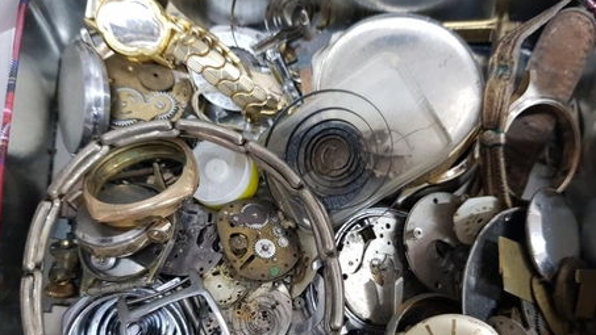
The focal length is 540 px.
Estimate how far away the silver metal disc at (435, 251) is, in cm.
15.4
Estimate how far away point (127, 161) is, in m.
0.133
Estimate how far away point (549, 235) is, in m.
0.149
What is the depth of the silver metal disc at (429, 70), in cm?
16.9
